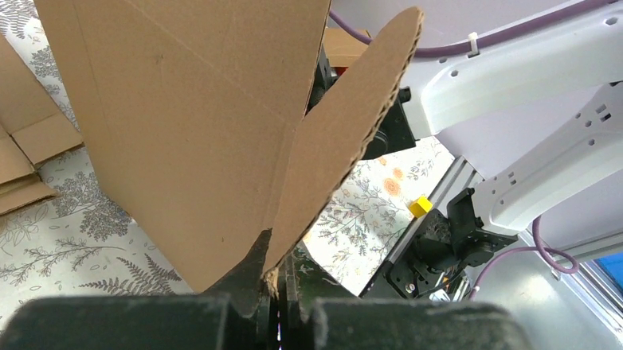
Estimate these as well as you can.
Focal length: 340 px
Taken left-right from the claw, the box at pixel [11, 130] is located 29.8 cm left.
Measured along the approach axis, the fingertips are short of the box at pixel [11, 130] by 20.9 cm.
